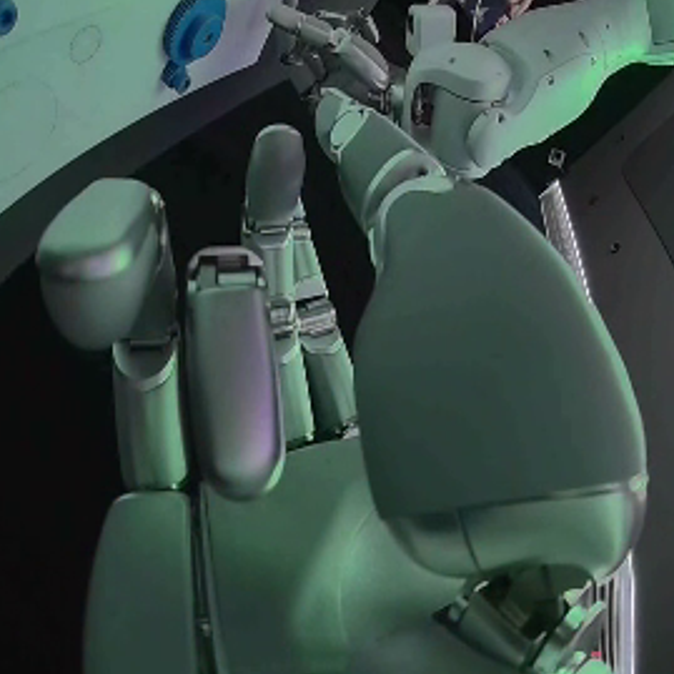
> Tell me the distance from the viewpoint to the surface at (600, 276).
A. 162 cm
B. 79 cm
A
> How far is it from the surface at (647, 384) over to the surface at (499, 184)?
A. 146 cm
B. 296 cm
A
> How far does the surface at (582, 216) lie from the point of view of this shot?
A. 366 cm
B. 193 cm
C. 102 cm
B
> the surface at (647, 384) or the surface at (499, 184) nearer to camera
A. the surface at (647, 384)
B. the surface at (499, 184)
A
